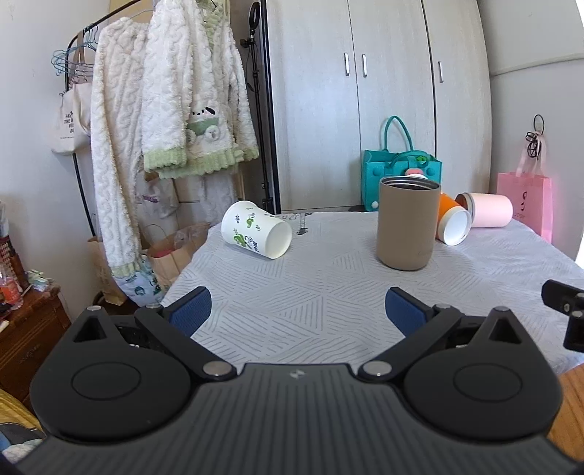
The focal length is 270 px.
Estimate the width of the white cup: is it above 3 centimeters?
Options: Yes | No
Yes
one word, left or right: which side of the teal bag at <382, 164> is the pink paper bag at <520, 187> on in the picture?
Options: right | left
right
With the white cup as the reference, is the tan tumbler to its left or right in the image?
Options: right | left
right
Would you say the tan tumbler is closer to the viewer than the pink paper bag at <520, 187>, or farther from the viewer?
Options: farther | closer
closer
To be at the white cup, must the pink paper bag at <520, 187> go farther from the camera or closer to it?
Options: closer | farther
closer
